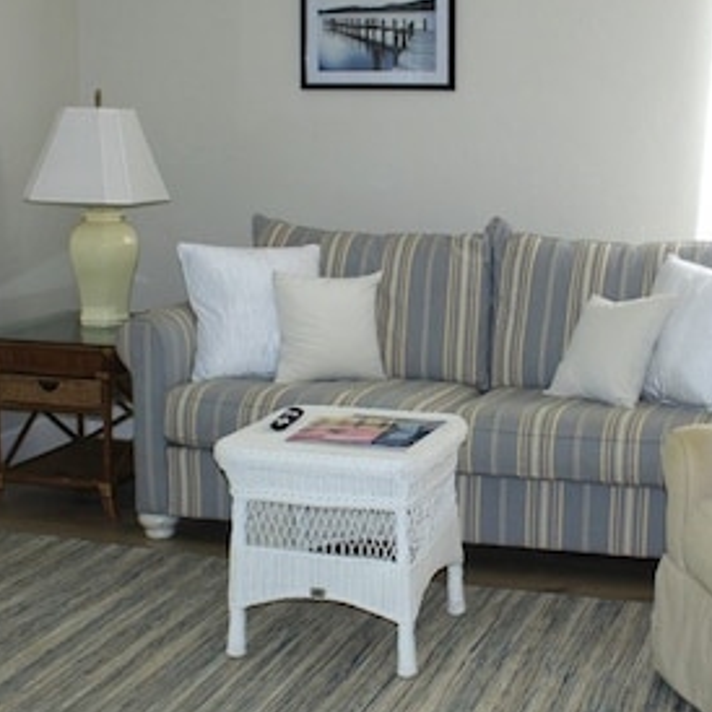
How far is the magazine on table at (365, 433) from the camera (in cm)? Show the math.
Opposite edges: (288, 439), (443, 421)
Real span ≈ 38.8 cm
Apparent span = sqrt((443 - 288)^2 + (439 - 421)^2) = 156 px
Focal length ≈ 1510 px
Depth = focal length * real span / apparent span = 1510 * 38.8 / 156 = 375.6 cm
